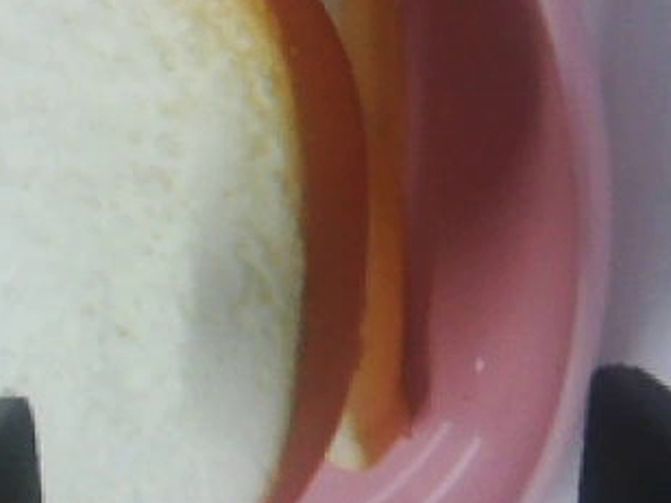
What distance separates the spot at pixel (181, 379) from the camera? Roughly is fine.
Approx. 16 cm.
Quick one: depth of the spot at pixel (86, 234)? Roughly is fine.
Approx. 16 cm.
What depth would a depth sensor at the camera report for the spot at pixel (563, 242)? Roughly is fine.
Approx. 17 cm.
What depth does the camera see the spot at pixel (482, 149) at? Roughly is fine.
Approx. 18 cm.
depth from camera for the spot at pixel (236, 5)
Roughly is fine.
Approx. 14 cm.
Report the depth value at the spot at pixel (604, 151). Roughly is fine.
Approx. 17 cm.
